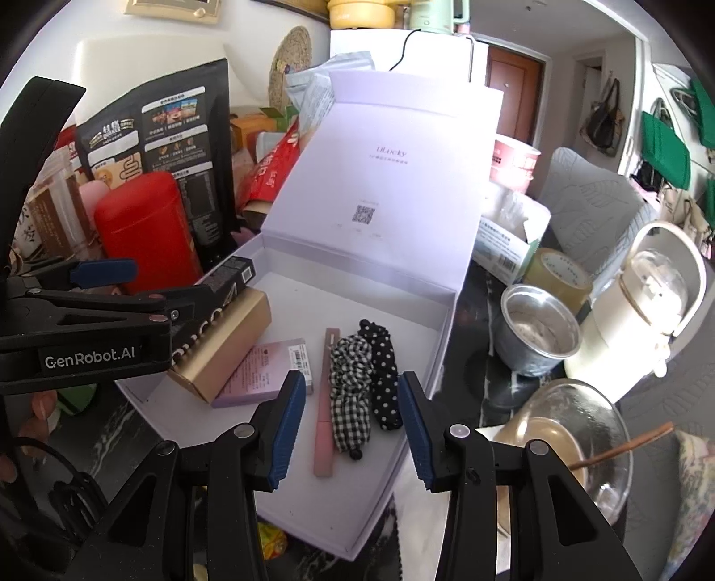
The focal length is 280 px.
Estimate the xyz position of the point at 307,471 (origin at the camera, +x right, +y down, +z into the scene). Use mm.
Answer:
(-32, 119, 170)

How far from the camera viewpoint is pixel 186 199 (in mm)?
280

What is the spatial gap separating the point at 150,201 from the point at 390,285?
24.5cm

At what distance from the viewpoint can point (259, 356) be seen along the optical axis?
0.222m

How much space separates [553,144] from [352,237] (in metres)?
3.265

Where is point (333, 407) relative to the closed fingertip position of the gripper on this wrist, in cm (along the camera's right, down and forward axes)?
(-1.4, 3.7, 5.9)

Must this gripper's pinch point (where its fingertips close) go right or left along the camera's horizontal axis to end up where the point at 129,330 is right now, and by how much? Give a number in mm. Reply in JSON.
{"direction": "left", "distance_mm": 74}

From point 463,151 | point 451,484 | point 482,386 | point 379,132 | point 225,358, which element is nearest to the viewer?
point 451,484

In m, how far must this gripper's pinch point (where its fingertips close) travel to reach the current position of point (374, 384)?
0.080

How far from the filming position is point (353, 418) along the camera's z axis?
177 mm

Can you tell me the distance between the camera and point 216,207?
31.1 centimetres

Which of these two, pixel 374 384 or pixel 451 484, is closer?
pixel 451 484

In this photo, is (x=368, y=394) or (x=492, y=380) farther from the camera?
(x=492, y=380)

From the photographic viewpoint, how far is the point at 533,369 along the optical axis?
211 mm

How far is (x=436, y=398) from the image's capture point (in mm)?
219

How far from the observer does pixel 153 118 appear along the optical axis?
0.208 meters

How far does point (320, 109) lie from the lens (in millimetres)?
376

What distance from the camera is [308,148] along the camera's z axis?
30.2cm

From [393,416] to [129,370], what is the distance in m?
0.168

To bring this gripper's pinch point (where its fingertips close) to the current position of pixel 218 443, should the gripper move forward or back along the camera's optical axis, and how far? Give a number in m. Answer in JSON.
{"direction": "back", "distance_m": 0.061}

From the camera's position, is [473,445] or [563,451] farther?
[563,451]

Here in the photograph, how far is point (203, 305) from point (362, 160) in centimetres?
23.6

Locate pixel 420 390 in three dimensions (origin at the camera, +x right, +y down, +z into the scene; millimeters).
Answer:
(27, 34, 102)

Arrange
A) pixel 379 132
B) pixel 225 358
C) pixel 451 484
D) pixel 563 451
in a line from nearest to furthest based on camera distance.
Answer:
pixel 451 484 < pixel 563 451 < pixel 225 358 < pixel 379 132

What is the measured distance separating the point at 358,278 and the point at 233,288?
122mm

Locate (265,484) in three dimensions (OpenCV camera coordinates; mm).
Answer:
(-24, 51, 63)

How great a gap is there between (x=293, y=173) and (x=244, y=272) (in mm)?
152
